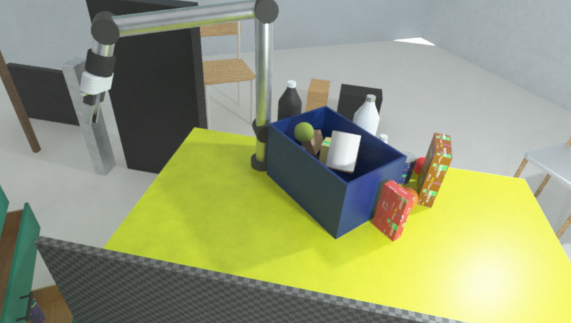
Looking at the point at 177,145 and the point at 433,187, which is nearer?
the point at 433,187

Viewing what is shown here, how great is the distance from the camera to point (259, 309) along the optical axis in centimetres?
78.4

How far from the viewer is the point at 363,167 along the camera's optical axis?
4.226 feet

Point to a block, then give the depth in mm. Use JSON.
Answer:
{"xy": [314, 143], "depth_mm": 1284}

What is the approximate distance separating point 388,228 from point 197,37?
149.5 cm

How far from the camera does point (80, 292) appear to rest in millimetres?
886

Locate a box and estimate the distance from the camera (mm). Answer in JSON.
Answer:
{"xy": [433, 169], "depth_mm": 1176}

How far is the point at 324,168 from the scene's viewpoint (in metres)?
1.05

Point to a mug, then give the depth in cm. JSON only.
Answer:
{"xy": [343, 151], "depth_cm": 109.5}

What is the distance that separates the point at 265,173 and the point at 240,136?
27.3 centimetres

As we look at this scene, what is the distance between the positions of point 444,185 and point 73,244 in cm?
121.8

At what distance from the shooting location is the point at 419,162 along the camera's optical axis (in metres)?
1.38

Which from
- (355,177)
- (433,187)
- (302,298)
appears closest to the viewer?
(302,298)

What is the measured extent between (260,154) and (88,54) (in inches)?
24.51

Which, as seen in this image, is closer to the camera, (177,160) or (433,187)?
(433,187)

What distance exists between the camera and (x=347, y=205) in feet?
3.44

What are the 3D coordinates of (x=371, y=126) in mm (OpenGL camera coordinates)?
(300, 123, -1257)

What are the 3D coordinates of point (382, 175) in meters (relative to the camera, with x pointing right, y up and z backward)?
(0.292, -0.043, -1.087)

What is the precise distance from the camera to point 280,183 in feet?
4.25

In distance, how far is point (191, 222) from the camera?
44.88 inches
